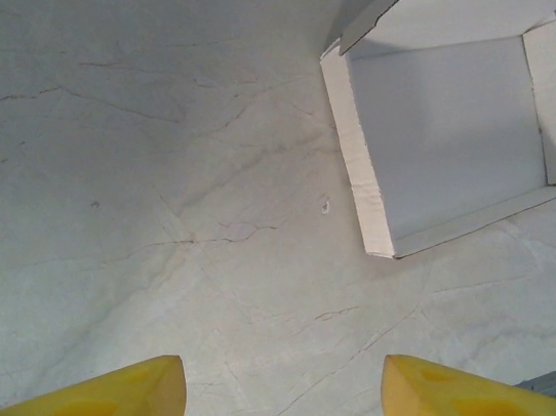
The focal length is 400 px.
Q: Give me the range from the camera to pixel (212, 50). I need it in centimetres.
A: Seen from the camera, pixel (212, 50) lies at a depth of 23.4 cm.
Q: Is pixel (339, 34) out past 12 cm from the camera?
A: Yes.
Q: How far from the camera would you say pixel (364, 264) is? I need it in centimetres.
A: The distance from the camera to pixel (364, 264) is 27.4 cm.
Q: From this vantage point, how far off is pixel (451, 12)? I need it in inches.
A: Pixel (451, 12) is at a depth of 9.9 in.
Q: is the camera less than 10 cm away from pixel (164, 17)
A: No.
